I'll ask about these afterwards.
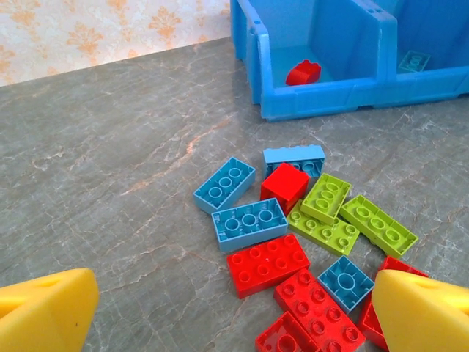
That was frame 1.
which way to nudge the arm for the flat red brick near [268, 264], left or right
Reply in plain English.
Confirmed: right.
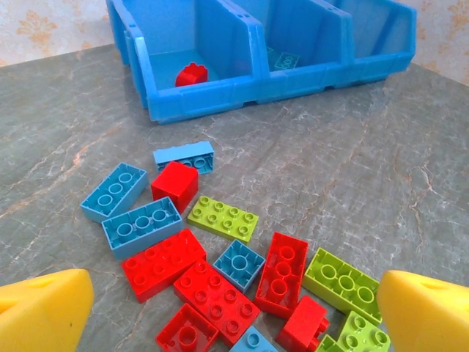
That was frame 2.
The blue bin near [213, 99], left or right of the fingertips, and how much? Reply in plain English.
Maybe 2.9cm left.
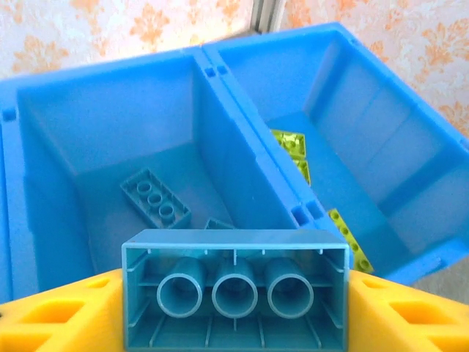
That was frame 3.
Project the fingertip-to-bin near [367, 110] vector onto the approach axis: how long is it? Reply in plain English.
Approx. 21.6cm.
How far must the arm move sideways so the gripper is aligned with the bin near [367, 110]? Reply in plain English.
My estimate is 13.0cm right.
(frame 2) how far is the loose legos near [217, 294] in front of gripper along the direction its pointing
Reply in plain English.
The loose legos near [217, 294] is 8.9cm ahead.
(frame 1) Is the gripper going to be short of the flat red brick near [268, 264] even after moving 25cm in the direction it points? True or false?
False.
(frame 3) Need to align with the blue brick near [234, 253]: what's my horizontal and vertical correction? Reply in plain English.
Move 0.0cm right and 1.7cm up to align with the blue brick near [234, 253].
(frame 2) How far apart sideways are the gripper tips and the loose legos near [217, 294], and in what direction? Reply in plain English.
It comes to 1.4cm left.
